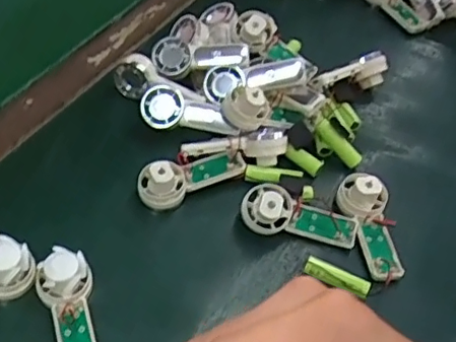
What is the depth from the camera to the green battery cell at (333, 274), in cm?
45.4
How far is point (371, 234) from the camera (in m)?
0.467
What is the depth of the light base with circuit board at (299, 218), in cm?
48.3
